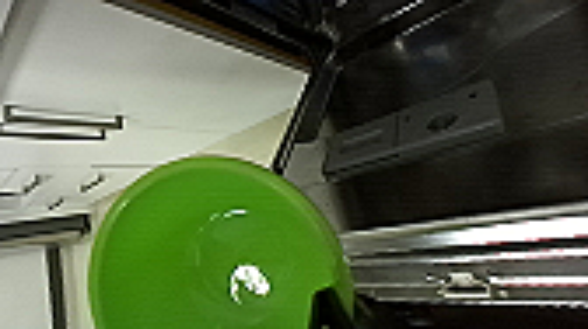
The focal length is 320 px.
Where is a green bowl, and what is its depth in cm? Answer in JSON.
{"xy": [211, 253], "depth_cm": 20.1}
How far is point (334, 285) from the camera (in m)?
0.119
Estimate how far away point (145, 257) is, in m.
0.193
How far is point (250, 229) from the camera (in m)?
0.193
